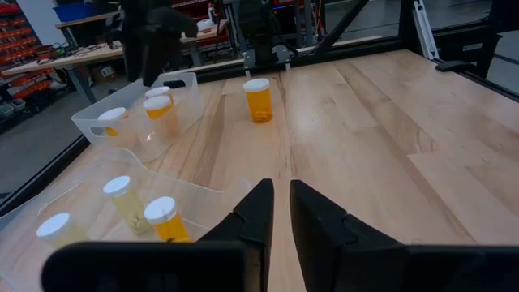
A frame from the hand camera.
- From where this photo was taken, how far away is the bottle at (117, 190)? Tell me briefly.
- It's roughly 258 mm from the lens.
- How far must the end effector move forward until its tips are level with the white cap at (160, 209)? Tell me briefly.
- Approx. 94 mm.
- hand lined up w/ the white cap at (160, 209) to within 50 mm? True or false?
- false
